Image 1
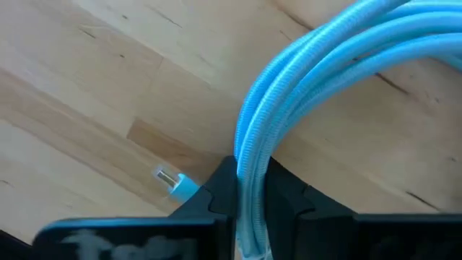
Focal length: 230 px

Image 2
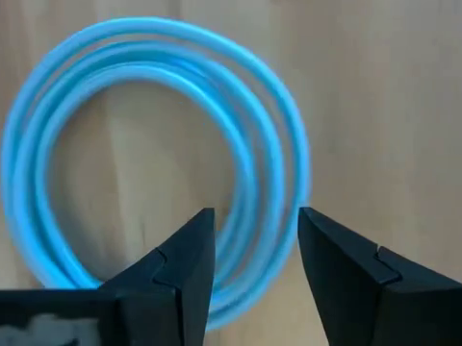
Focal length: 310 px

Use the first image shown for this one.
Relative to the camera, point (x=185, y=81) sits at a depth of 11 centimetres.
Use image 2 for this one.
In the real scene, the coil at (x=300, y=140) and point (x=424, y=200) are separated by 6 centimetres, point to point.
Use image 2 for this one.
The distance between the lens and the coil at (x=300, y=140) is 14 centimetres.
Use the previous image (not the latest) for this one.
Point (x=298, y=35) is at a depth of 10 centimetres.
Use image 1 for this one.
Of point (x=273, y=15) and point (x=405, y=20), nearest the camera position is point (x=405, y=20).
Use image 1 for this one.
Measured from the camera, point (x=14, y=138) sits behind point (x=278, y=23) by 3 centimetres.
